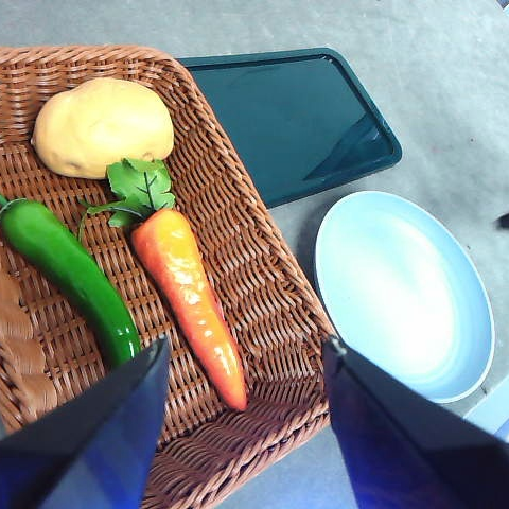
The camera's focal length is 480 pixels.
need the TCP aimed at the yellow-brown potato at [103, 127], camera frame up or down?

Up.

Would the tool's pointing direction hit within 1 inch of the brown wicker basket at [261, 266]? True or false?

False.

With 8 inches more along my pointing direction, would I still be short of the green pepper at [71, 270]? True or false?

False.

In 3D, how far are the fingertips from the carrot at [188, 302]?

7 inches.

Is the gripper going to be short of the yellow-brown potato at [103, 127] even after moving 3.3 inches in the direction it points? True or false?

True.

Align with the yellow-brown potato at [103, 127]: left or right?

Left.

left or right for the green pepper at [71, 270]

Left.

